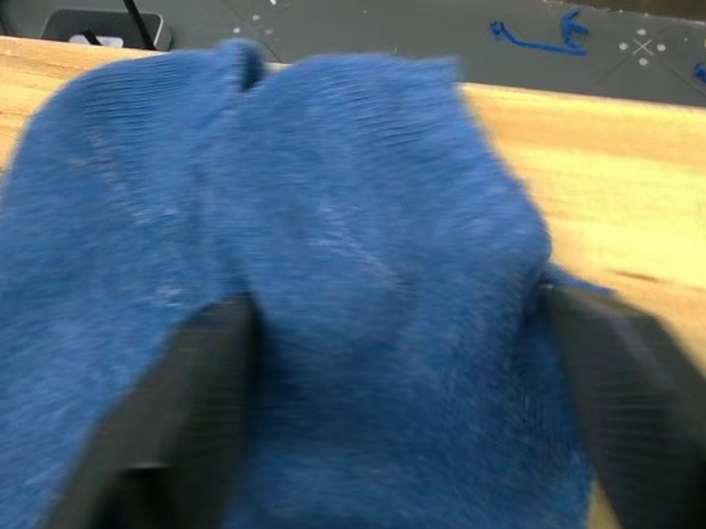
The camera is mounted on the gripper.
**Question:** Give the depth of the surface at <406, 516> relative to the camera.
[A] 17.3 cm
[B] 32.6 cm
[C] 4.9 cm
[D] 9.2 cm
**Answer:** [D]

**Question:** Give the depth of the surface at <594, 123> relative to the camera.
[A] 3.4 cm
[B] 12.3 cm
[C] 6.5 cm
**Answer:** [B]

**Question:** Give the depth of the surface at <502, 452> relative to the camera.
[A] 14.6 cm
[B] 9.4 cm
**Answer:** [B]

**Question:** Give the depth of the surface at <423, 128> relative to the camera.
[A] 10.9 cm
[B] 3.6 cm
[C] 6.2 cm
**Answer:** [A]

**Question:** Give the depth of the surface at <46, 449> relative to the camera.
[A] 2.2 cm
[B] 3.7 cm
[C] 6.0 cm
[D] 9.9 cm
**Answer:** [D]

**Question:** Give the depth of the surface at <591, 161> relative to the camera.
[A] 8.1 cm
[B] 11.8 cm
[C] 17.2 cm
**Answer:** [B]

